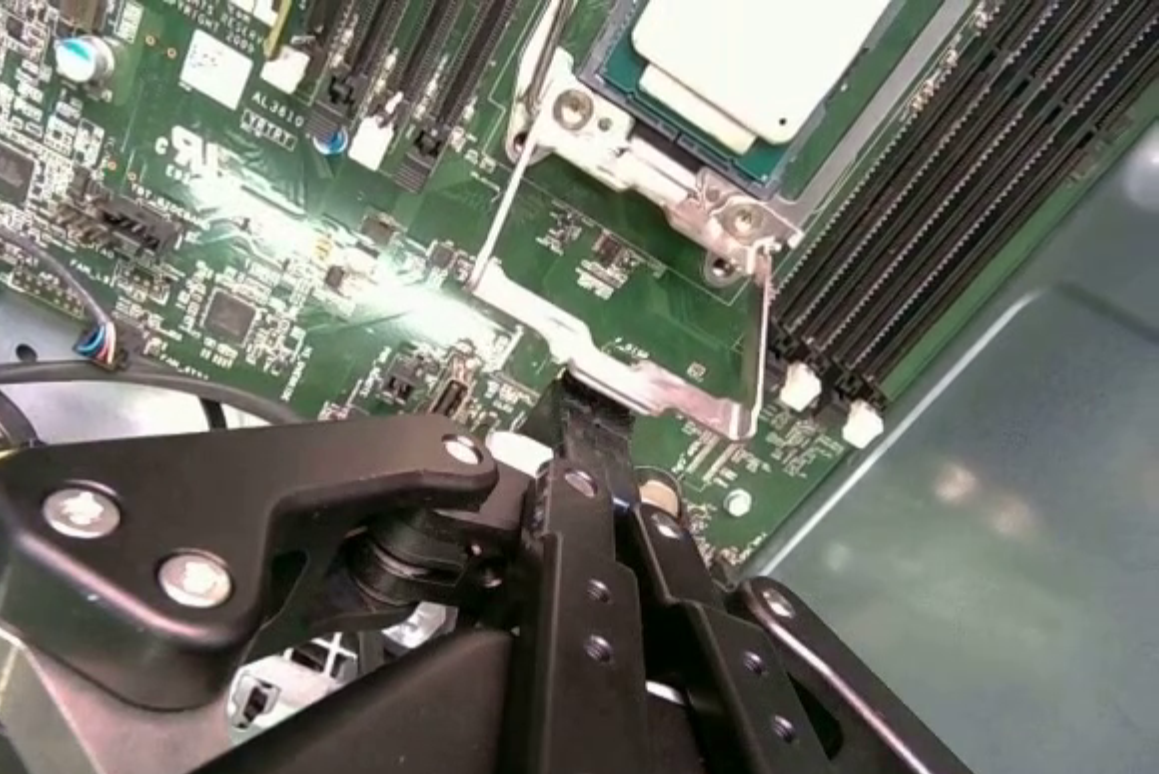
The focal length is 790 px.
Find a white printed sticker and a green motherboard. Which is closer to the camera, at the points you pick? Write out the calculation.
White printed sticker: at (214, 71), depth: about 17.3 cm
Green motherboard: at (286, 271), depth: about 19.6 cm
Comparison: 17.3 < 19.6
Closer to the camera: white printed sticker
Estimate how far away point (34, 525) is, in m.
0.068
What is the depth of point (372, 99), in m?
0.166
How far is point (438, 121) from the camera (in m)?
0.174
